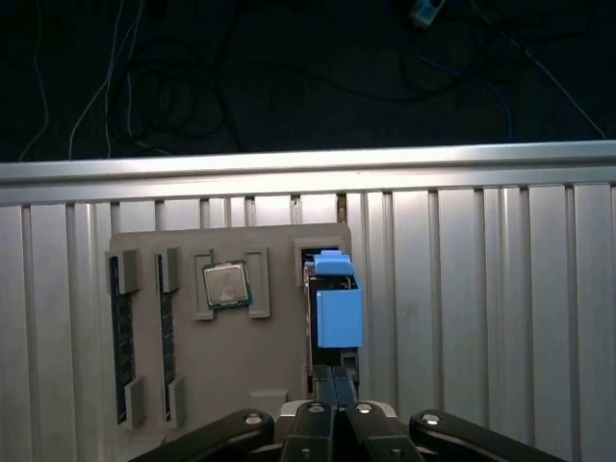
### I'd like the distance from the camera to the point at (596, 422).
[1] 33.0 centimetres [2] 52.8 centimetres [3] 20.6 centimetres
[1]

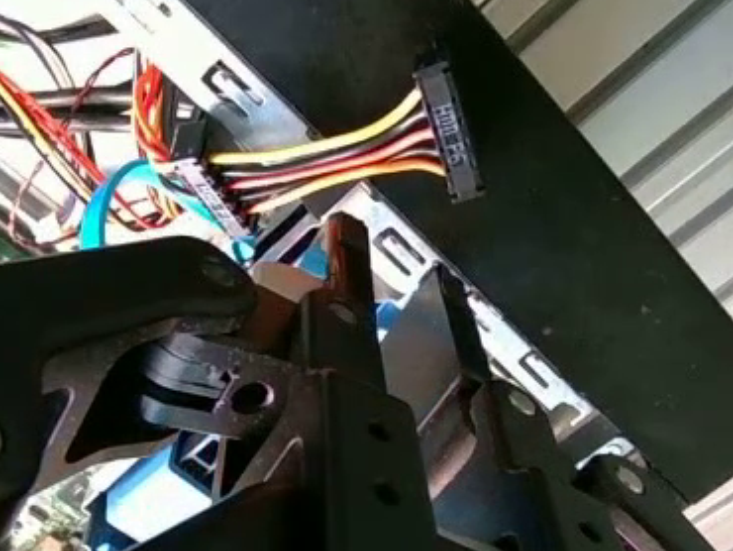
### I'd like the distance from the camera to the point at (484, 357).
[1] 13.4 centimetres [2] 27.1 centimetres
[1]

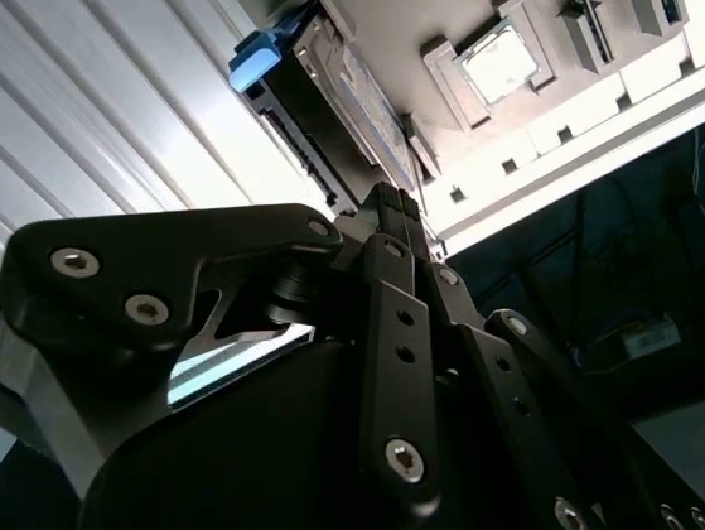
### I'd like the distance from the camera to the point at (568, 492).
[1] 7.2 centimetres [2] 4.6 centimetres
[1]

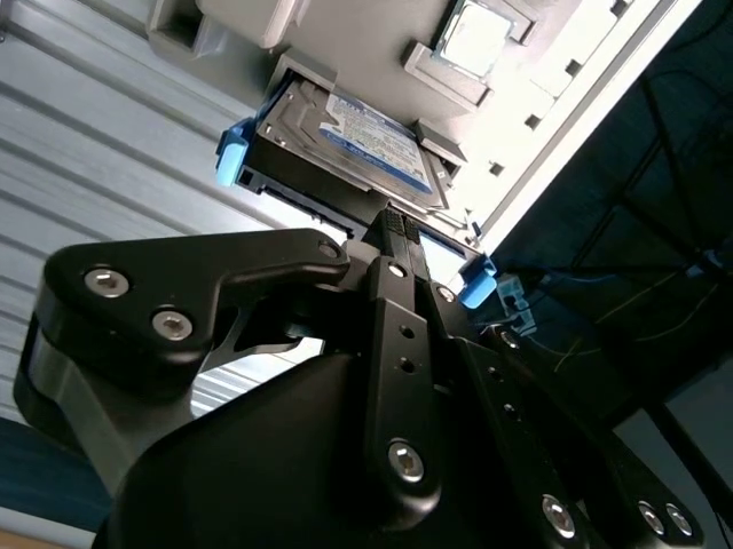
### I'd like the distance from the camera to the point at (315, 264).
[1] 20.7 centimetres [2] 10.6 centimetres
[2]

